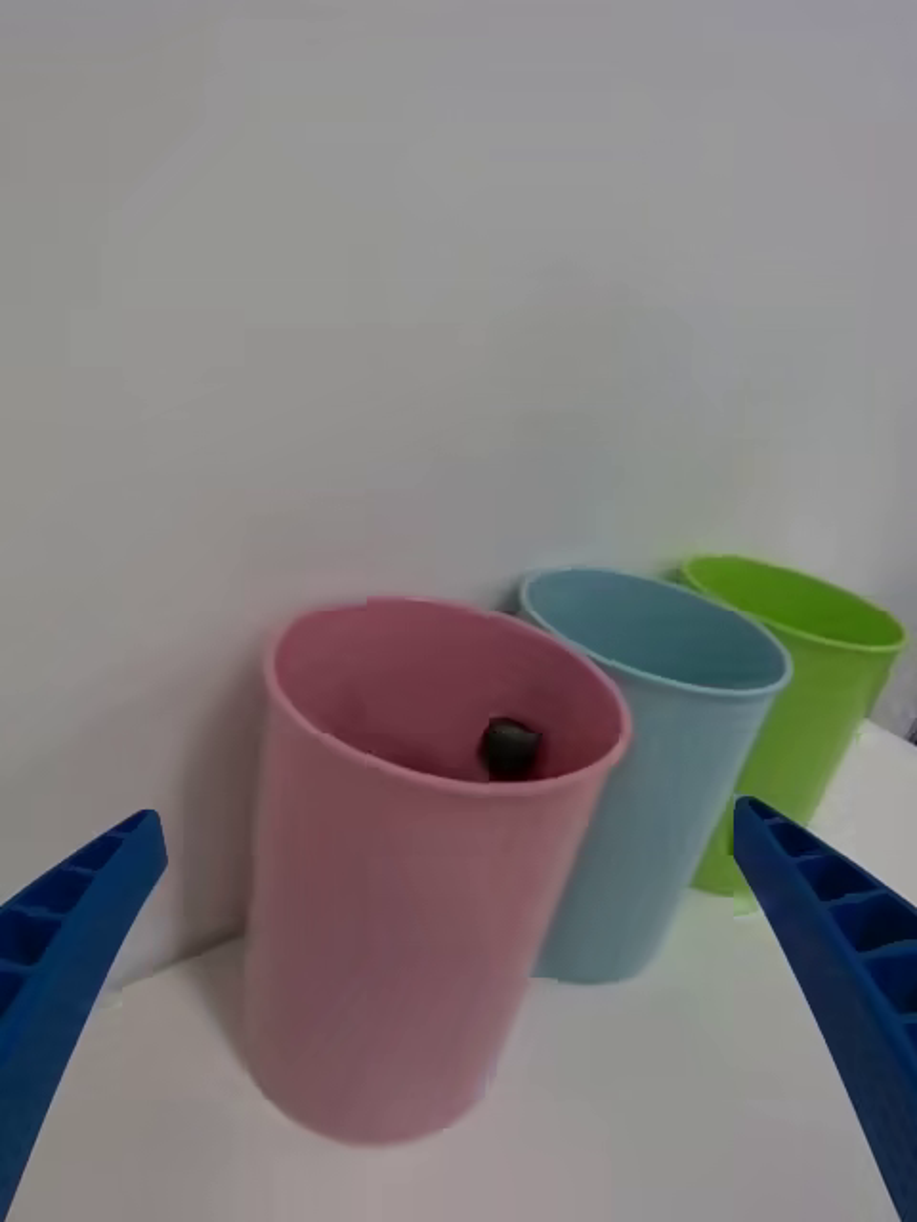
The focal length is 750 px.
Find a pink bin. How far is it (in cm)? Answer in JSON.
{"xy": [409, 917], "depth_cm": 30.0}
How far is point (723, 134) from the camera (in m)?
0.433
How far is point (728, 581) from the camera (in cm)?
62.2
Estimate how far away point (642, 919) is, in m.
0.457
